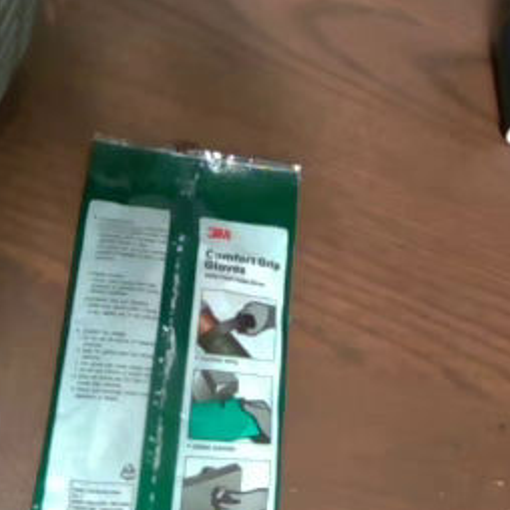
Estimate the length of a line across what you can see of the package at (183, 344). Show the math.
True size: about 13.8 cm
Endpoints: (65, 330), (286, 357)
Size in pixels = sqrt((286 - 65)^2 + (357 - 330)^2) = 223 px
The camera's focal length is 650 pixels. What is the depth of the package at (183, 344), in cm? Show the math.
Depth = focal length * true size / size in pixels = 650 * 13.8 / 223 = 40.2 cm
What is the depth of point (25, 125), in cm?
42.3
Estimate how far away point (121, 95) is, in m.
0.451
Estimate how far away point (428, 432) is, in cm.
42.8
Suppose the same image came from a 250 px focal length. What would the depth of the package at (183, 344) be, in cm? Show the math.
Depth = focal length * true size / size in pixels = 250 * 13.8 / 223 = 15.5 cm
